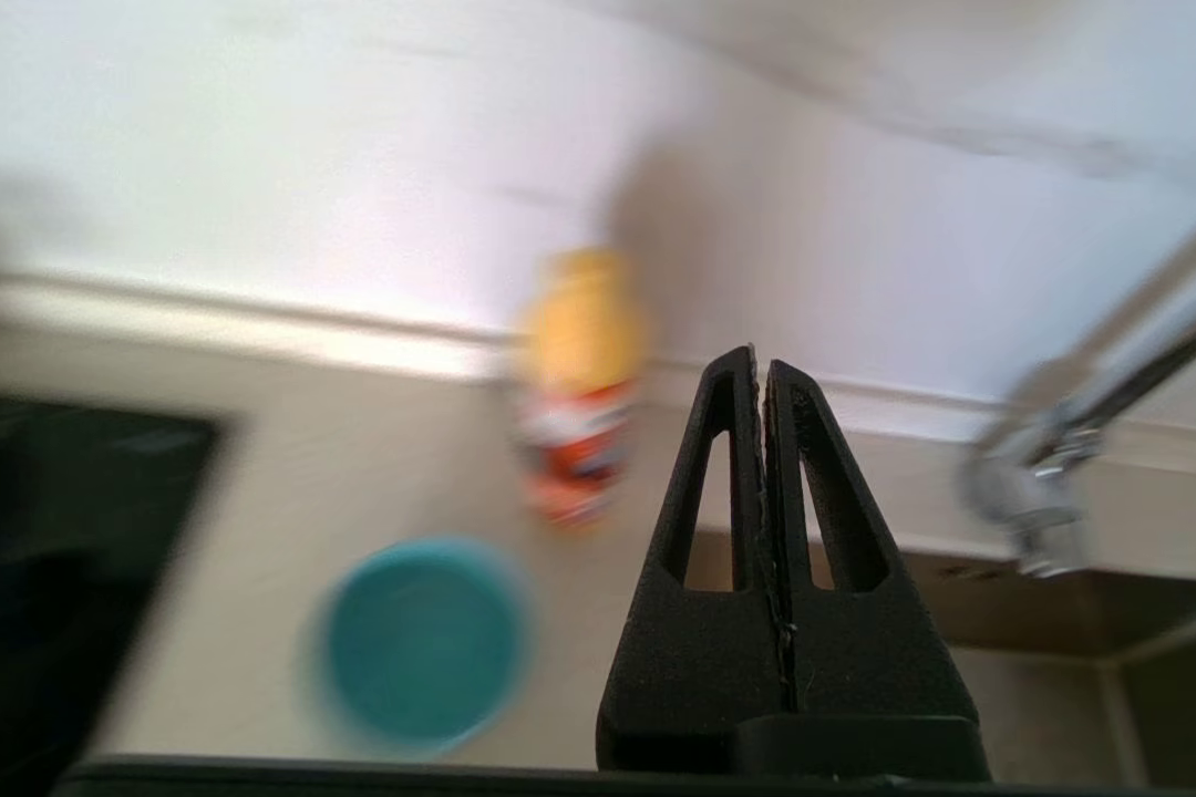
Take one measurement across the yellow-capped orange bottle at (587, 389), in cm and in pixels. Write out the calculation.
True span: about 5.4 cm
Opposite edges: (521, 377), (634, 398)
Span in pixels = sqrt((634 - 521)^2 + (398 - 377)^2) = 115 px
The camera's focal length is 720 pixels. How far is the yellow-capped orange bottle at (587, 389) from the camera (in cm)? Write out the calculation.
Distance from the camera = focal length * true span / span in pixels = 720 * 5.4 / 115 = 33.8 cm
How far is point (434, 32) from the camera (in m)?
0.32
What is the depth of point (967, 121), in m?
0.34
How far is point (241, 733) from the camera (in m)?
0.38
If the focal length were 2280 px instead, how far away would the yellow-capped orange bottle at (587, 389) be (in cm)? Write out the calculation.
Distance from the camera = focal length * true span / span in pixels = 2280 * 5.4 / 115 = 107.1 cm
